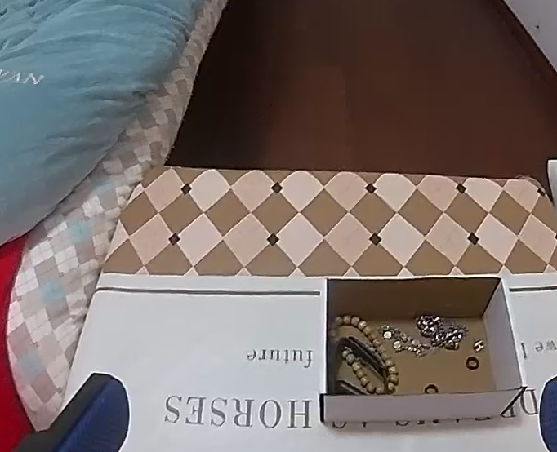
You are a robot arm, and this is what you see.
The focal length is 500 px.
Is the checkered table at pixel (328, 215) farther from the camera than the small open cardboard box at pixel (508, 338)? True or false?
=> true
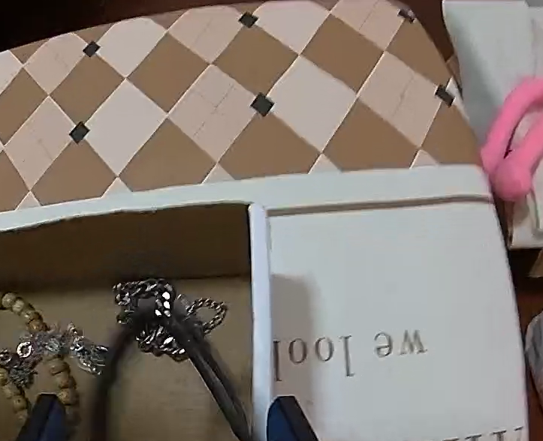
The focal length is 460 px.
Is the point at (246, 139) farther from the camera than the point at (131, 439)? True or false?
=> true
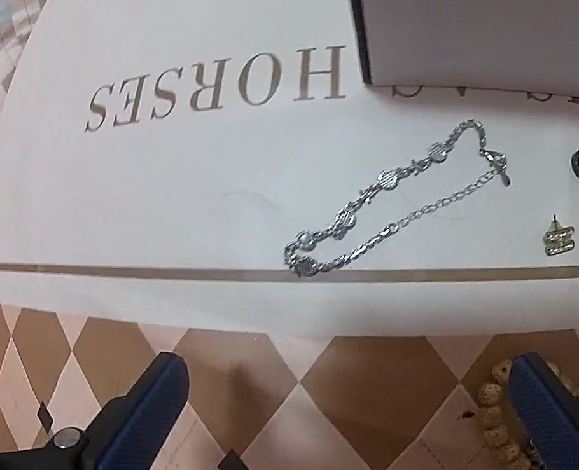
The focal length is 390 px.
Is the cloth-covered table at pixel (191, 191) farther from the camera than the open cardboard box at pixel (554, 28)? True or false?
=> true
